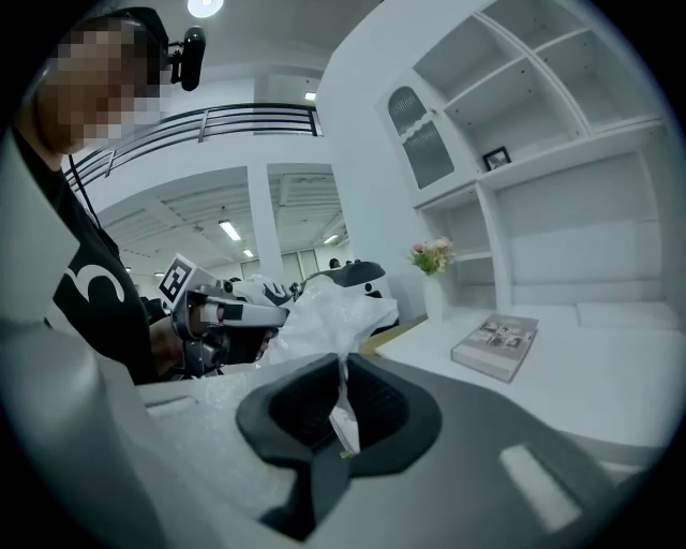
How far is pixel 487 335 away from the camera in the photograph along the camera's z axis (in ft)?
1.221

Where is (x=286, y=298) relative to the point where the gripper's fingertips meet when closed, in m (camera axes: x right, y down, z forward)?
(-0.313, 0.086, 0.756)

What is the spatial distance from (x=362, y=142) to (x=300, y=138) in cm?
98.4

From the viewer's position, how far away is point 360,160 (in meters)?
1.387

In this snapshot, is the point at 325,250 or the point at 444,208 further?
the point at 325,250

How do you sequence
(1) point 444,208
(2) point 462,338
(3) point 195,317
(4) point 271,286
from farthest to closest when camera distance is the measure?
(4) point 271,286 > (1) point 444,208 > (2) point 462,338 > (3) point 195,317

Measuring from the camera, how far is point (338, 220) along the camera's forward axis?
3959 millimetres

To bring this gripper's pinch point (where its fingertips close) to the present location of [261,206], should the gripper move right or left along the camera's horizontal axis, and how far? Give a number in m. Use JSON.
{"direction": "left", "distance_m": 0.847}

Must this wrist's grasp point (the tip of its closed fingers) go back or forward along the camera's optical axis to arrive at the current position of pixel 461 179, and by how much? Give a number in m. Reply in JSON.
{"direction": "forward", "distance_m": 0.359}

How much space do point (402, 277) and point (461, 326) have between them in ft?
2.427

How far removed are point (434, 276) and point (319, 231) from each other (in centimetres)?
379.1

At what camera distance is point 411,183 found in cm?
67.2

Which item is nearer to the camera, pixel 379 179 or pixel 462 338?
pixel 462 338

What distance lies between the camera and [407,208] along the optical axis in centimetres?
106.4

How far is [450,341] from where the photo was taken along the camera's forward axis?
1.543 ft

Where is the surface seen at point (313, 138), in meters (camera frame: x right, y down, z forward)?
(-0.415, -1.810, 1.787)

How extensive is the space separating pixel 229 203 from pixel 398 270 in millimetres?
2855

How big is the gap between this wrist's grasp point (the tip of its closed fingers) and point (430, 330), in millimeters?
619

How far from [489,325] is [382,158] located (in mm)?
1340

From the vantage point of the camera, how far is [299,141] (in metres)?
1.698

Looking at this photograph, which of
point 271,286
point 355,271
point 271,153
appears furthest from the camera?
point 271,153

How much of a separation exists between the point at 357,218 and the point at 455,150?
1.259m

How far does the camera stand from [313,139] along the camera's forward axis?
1.787m

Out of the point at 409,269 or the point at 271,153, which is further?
the point at 271,153

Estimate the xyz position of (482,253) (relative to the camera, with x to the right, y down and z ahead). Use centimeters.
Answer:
(50.6, -7.3, 48.4)

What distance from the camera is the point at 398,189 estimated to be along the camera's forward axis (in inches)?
43.18

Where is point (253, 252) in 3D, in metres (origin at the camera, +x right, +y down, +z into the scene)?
(-2.411, -0.557, 3.947)
